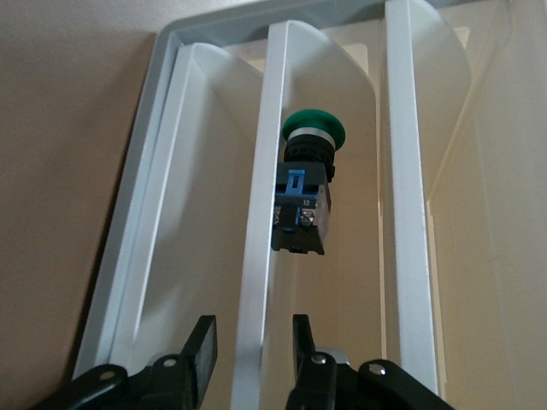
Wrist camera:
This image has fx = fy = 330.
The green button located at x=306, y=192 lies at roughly 6.7 in from the camera.
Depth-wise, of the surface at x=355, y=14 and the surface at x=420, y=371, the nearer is the surface at x=420, y=371.
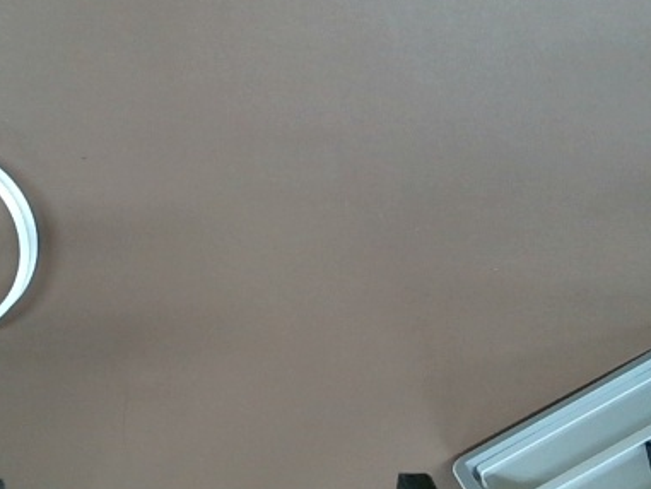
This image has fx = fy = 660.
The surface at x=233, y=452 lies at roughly 23.4 in from the camera.
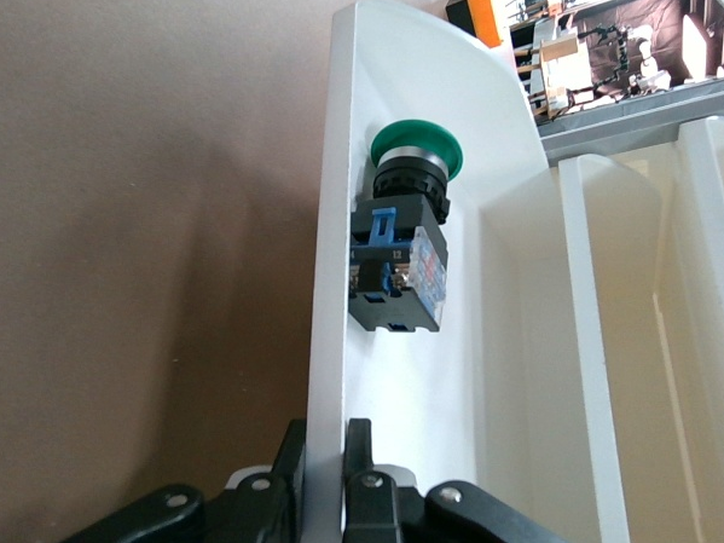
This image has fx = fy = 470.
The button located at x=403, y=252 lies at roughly 6.2 in from the camera.
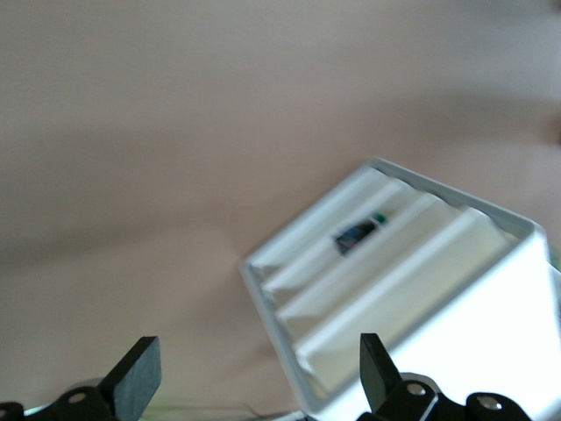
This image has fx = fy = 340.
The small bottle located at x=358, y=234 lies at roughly 18.7 in from the camera.
